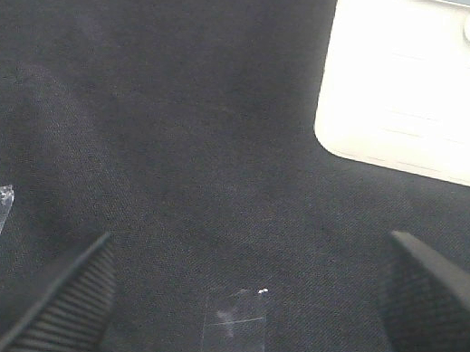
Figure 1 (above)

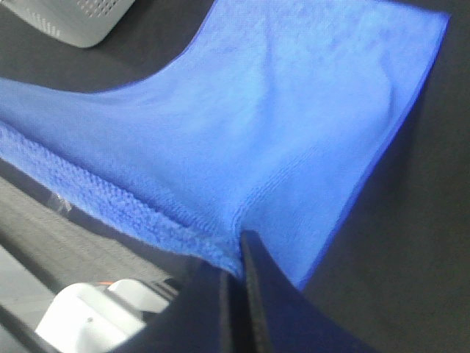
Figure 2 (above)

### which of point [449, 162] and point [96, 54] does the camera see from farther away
Point [96, 54]

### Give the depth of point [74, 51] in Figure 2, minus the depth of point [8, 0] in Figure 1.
11.5 cm

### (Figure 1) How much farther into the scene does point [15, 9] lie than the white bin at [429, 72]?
18.5 cm

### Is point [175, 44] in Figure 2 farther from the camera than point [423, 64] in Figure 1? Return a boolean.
True

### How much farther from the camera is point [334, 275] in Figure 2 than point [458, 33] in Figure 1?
16.2 cm

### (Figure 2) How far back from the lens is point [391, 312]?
39.9 cm

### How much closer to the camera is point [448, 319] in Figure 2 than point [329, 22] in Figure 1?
11.0 cm

